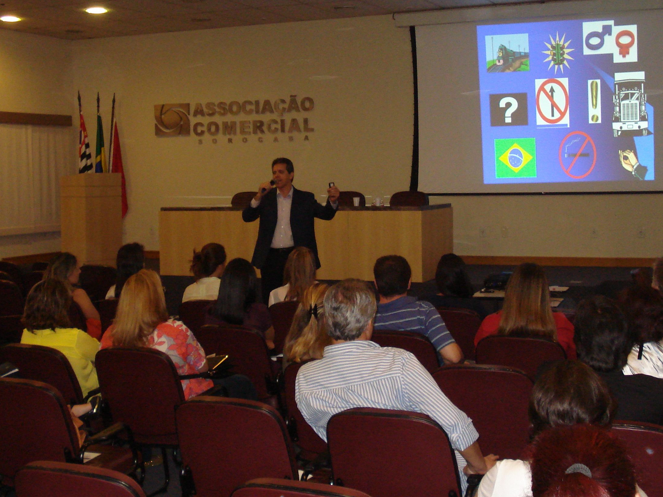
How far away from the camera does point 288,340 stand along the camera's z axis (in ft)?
12.5

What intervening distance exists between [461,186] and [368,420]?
29.8 feet

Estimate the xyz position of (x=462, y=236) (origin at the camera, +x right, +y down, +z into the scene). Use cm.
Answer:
(191, -18, 1143)

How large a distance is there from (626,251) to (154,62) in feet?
25.9

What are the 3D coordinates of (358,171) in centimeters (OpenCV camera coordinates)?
(41, -116, 1178)

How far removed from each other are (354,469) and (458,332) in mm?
2222

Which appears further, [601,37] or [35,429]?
[601,37]

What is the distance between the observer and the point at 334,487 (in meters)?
1.90

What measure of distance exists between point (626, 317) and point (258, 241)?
4.54 metres

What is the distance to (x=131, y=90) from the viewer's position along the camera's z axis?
13.1 metres

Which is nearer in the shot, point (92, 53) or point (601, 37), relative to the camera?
point (601, 37)

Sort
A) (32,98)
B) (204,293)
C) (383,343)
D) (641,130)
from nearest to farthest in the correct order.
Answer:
(383,343) → (204,293) → (641,130) → (32,98)

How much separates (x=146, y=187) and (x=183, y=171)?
0.79 m

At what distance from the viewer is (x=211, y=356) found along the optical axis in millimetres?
4188

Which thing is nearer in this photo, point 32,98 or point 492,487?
point 492,487

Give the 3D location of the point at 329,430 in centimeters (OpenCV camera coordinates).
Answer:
(-1, 60, 260)

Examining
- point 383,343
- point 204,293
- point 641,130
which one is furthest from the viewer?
point 641,130

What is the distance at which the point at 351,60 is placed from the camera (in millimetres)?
11636

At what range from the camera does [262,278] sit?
727cm

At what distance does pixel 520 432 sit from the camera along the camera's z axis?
314cm

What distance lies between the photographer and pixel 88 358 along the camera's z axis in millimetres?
4041

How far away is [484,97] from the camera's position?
10919 millimetres

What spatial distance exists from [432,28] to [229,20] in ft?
9.87
